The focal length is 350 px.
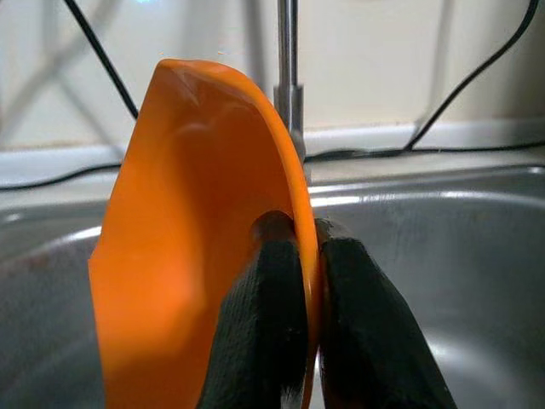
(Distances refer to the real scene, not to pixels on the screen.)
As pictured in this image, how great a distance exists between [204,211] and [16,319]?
166 millimetres

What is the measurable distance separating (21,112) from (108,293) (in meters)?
0.222

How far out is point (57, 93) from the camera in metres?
0.329

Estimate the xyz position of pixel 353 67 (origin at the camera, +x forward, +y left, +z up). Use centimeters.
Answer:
(37.2, -8.9, 14.7)

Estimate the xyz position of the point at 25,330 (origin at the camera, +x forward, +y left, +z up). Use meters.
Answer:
(0.239, 0.174, -0.091)

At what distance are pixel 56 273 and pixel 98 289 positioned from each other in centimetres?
4.2

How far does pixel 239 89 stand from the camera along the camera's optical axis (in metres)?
0.097

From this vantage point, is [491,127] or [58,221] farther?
[491,127]

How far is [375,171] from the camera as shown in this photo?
1.194 feet

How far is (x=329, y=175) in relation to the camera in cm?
35.6

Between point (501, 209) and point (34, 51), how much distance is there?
0.452 meters

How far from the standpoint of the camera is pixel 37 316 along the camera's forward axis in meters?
0.244

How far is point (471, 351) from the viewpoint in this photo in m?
0.346

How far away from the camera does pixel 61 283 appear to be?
0.253 metres

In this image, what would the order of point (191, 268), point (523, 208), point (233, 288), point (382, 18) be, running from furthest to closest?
point (382, 18) → point (523, 208) → point (191, 268) → point (233, 288)

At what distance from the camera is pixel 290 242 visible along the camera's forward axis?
0.073 m

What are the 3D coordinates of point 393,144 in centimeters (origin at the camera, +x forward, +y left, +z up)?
(40.2, -14.4, 6.7)

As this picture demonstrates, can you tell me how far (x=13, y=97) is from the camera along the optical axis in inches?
12.66

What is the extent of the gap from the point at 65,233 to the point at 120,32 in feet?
0.635

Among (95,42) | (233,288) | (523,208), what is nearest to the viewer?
(233,288)

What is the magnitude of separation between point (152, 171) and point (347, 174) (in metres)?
0.215

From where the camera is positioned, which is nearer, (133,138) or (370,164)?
(133,138)

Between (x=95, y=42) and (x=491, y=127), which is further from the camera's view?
(x=491, y=127)
